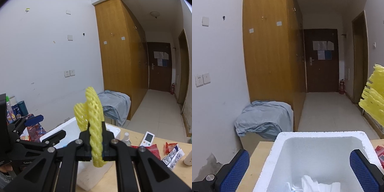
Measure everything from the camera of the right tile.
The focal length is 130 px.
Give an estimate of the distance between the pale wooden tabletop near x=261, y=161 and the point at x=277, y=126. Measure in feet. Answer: 2.7 ft.
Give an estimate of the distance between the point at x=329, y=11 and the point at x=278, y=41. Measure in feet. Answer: 9.2 ft.
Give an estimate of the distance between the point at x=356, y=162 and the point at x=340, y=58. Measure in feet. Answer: 13.3 ft.
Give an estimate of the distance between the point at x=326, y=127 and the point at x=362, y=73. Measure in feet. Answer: 5.2 ft.
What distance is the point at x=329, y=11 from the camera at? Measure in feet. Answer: 10.0 ft.
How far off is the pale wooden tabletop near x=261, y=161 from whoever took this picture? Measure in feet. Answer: 1.3 ft.
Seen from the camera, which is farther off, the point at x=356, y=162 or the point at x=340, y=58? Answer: The point at x=340, y=58.
